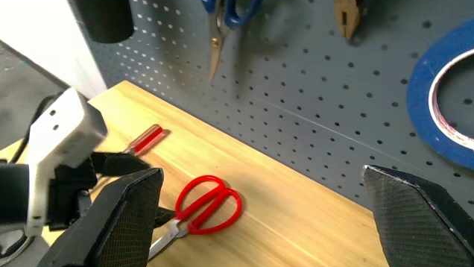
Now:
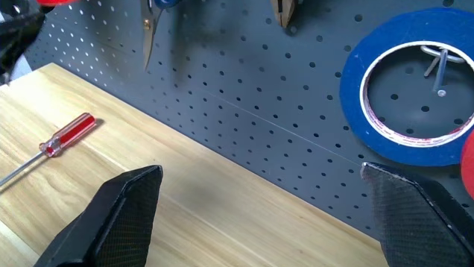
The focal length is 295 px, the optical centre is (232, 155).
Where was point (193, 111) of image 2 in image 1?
[253, 121]
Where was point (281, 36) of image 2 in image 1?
[344, 47]
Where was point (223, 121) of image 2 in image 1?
[283, 129]
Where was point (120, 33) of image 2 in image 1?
[187, 51]
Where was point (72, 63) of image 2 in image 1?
[142, 80]
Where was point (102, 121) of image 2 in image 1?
[169, 132]
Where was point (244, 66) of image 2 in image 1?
[306, 76]
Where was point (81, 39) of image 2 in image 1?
[152, 59]
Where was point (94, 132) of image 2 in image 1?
[162, 141]
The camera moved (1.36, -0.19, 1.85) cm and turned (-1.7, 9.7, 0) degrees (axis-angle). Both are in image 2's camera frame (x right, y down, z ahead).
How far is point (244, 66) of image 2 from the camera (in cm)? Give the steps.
Match in image 1: (306, 76)
Lens distortion: small
With the camera's turn undone = (306, 76) rotated by (1.7, -9.7, 0) degrees = (255, 69)
Parallax in x = 255 - 244 = 11 px
Pixels from centre = 255 - 232 = 23 px
Depth = (focal length × move right - pixels from centre × move ahead) / parallax = (295 × 1.36 - 23 × 1.85) / 11 = (401.2 - 42.55) / 11 = 358.65 / 11 = 32.6 cm
